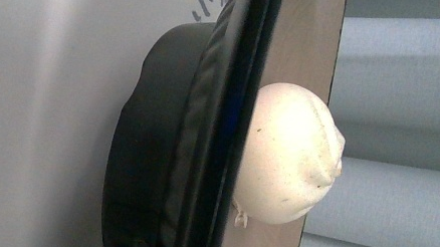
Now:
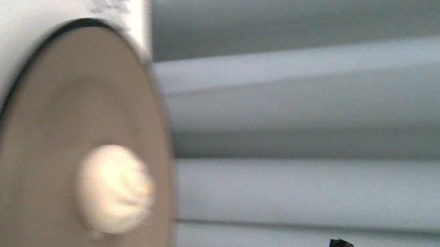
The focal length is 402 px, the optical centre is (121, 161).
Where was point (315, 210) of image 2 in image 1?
out of view
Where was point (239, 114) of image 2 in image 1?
[373, 104]
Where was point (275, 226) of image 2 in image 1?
out of view
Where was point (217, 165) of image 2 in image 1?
hidden
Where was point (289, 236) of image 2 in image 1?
out of view
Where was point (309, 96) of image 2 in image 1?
out of view
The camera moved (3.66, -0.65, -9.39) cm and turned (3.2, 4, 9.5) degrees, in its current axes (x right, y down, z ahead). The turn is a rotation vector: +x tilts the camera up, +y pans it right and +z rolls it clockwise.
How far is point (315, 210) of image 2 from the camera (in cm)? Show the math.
In image 1: out of view, so can't triangulate
Depth ≈ 34.8 cm
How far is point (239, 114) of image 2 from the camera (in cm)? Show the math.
In image 1: (373, 104)
Lens distortion: small
Without the rotation = (373, 104) rotated by (-3.2, -4, -9.5) degrees = (323, 92)
Disparity in x = 323 - 239 = 84 px
Pixels from centre = 323 - 121 = 202 px
Depth = (focal length * move right - pixels from centre * move ahead) / disparity = (402 * 3.66 - 202 * (-9.39)) / 84 = (1471.32 - (-1896.78)) / 84 = 3368.1 / 84 = 40.1 cm
